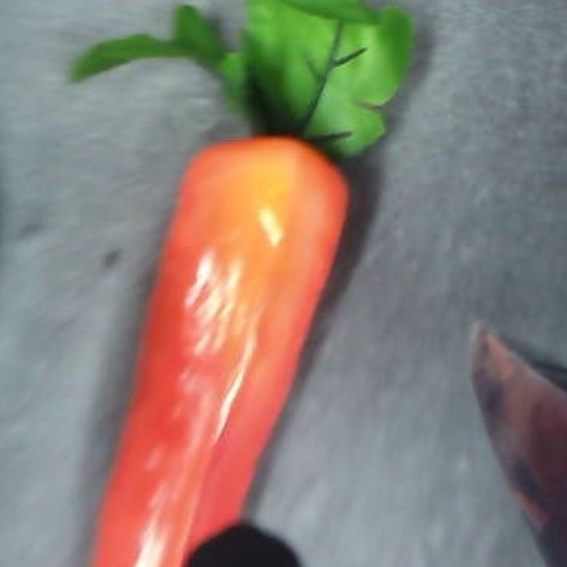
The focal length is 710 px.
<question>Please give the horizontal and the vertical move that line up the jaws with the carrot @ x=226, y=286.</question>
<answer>Move the gripper 0.1 centimeters left and 0.2 centimeters up.</answer>
